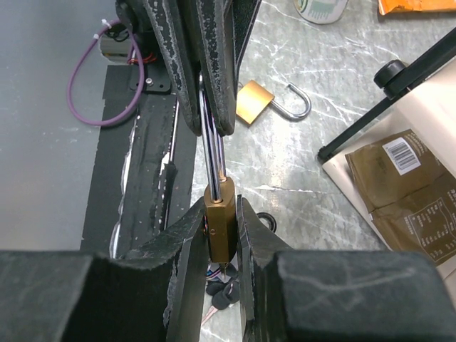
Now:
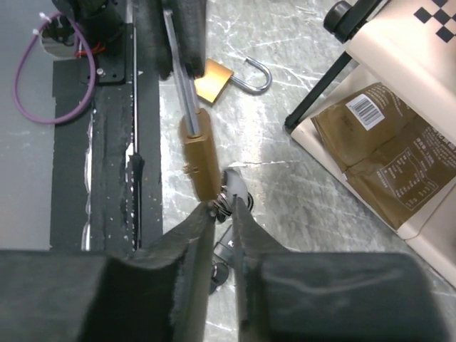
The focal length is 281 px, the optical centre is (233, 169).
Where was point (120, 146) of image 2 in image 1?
[157, 153]
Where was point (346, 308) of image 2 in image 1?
on the gripper
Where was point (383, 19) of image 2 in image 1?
[436, 83]
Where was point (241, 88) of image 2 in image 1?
[279, 113]
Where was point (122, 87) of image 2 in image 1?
[167, 98]
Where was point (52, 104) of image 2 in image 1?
[101, 106]
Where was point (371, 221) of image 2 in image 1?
hidden
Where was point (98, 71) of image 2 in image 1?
[147, 80]
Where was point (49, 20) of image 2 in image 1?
[109, 26]
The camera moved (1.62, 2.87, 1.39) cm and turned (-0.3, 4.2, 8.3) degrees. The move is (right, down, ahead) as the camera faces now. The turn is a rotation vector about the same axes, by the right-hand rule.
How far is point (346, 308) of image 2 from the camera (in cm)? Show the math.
In image 1: it moves with the camera, so can't triangulate
Estimated depth ≈ 3.0 cm
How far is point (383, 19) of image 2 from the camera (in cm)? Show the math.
In image 1: (436, 83)
Lens distortion: small
Without the rotation = (436, 83) rotated by (0.3, -4.2, -8.3) degrees = (393, 60)
Shift in y = 60 − 19 = 41 px
Pixels from centre = 60 − 169 = -109 px
Depth = (focal length × move down − pixels from centre × move ahead) ÷ shift = (281 × 2.87 − (-109) × 1.39) ÷ 41 = (806.47 − (-151.51)) ÷ 41 = 957.98 ÷ 41 = 23.4 cm
